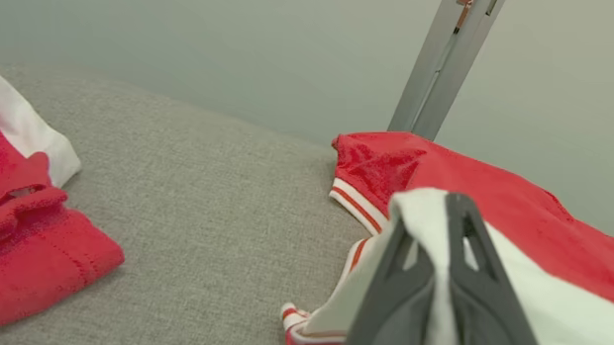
I'm wondering how far the surface at [13, 250] is from the surface at [472, 137].
[A] 1118 millimeters
[B] 607 millimeters
B
Depth reading at the surface at [13, 250]?
[A] 1905 millimeters
[B] 444 millimeters
[C] 920 millimeters
[D] 215 millimeters
D
Estimate depth: the surface at [417, 118].
[A] 693 millimeters
[B] 1380 millimeters
A
Where along the depth axis is the surface at [284, 33], counting from the camera?
[A] 649 millimeters
[B] 397 millimeters
A
